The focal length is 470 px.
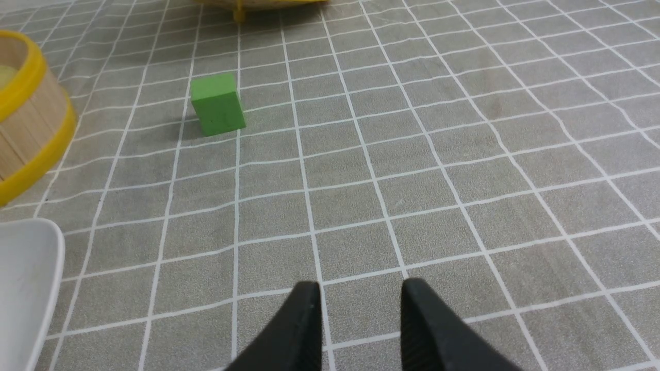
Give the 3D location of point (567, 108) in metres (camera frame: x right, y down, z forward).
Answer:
(0.179, -0.067, 0.369)

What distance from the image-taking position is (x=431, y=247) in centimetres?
28.1

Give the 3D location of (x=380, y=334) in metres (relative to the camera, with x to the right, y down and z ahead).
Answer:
(0.021, 0.073, 0.242)

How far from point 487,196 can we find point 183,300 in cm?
20.0

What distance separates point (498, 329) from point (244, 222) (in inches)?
6.65

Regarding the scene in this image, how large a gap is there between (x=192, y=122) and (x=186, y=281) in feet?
0.577

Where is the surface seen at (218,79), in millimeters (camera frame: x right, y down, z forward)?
(-100, -95, 387)

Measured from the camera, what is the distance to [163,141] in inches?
15.45

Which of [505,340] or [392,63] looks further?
[392,63]

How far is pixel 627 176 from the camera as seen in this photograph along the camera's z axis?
0.309 m

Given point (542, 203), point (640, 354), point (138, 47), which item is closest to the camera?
point (640, 354)

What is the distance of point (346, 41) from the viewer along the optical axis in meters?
0.494

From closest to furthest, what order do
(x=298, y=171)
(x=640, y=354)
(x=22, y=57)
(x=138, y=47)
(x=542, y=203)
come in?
(x=640, y=354) < (x=542, y=203) < (x=298, y=171) < (x=22, y=57) < (x=138, y=47)

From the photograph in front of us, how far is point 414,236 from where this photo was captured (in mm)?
289

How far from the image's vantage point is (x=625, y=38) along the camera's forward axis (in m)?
0.438

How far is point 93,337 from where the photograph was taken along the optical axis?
25.9 centimetres

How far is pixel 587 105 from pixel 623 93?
3.6cm

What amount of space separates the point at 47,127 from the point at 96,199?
8.9 cm

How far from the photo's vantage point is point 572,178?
312 mm

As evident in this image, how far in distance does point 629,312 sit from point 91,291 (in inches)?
11.79

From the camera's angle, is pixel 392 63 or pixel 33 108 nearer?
pixel 33 108

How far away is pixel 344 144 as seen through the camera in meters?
0.365

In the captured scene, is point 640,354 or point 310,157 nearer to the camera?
point 640,354
